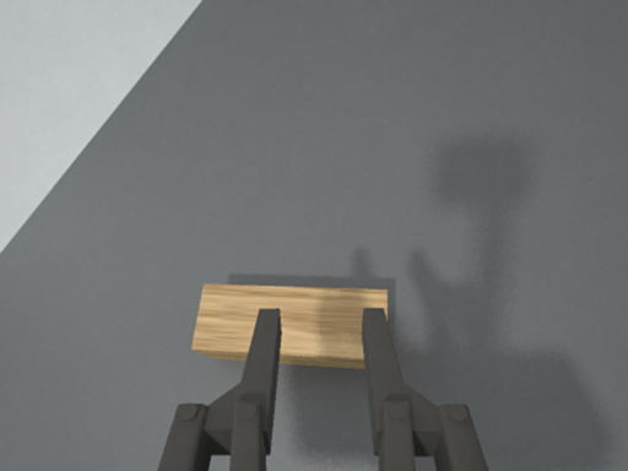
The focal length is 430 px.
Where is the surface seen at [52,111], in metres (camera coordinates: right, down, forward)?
(-0.894, -0.425, 1.458)

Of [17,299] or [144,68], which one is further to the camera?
[144,68]

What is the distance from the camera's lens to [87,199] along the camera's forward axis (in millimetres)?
389

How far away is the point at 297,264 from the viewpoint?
0.33 metres

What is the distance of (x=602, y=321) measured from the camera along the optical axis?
0.920 feet

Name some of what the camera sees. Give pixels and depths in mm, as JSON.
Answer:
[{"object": "block", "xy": [304, 321], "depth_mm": 266}]

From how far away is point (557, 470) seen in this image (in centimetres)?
25.2

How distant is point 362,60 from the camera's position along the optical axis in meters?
0.41

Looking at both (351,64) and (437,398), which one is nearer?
(437,398)

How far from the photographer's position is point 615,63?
36.1 cm

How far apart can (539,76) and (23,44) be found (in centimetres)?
191.0

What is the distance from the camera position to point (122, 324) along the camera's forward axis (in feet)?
1.09

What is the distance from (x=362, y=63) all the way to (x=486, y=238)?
0.672 feet

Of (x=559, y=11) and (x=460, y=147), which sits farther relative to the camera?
(x=559, y=11)

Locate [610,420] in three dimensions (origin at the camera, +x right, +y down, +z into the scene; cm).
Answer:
(17.9, 11.1, 25.8)

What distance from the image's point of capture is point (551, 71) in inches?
14.46

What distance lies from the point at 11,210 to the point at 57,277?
1.19 m

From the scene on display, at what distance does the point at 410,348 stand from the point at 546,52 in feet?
0.95
